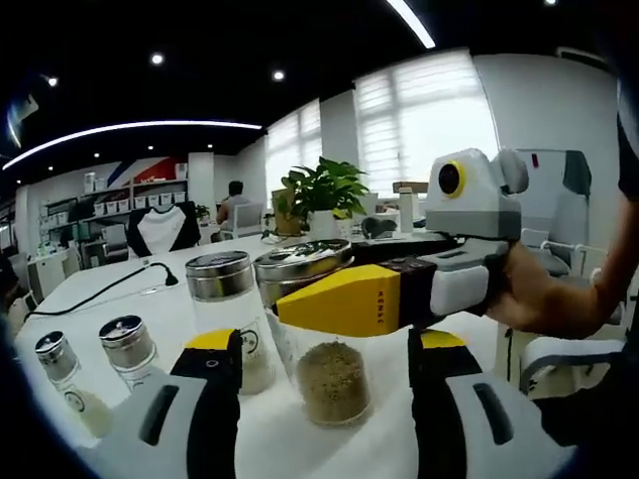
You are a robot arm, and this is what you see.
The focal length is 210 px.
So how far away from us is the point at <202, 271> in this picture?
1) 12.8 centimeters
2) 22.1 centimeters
1
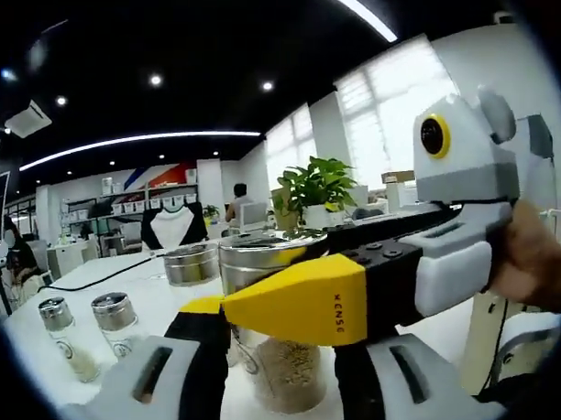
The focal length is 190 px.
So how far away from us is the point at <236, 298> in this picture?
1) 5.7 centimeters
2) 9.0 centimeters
1
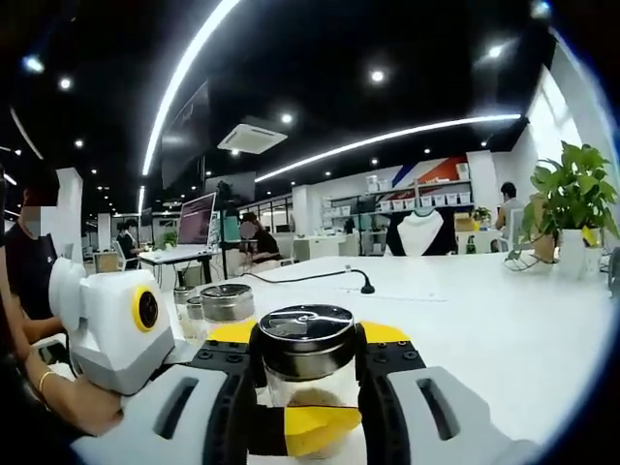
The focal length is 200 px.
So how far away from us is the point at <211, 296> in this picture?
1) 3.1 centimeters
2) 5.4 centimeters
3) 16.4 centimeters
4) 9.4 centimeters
3
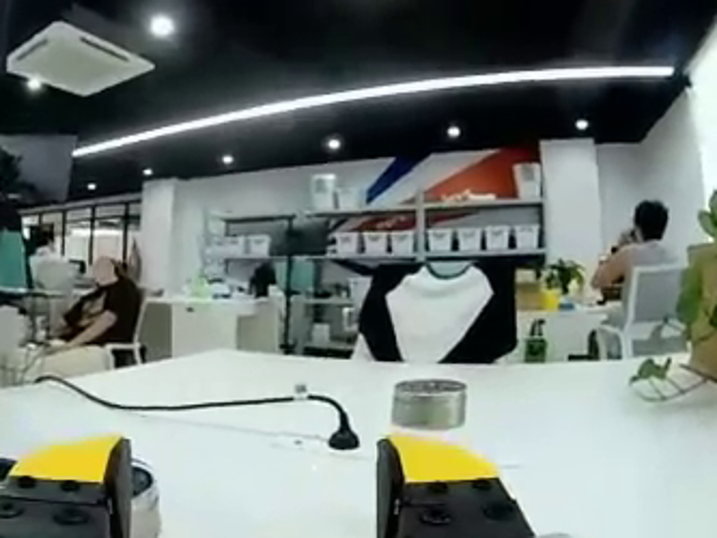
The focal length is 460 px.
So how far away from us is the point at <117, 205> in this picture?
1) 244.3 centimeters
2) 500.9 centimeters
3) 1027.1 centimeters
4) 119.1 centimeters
2
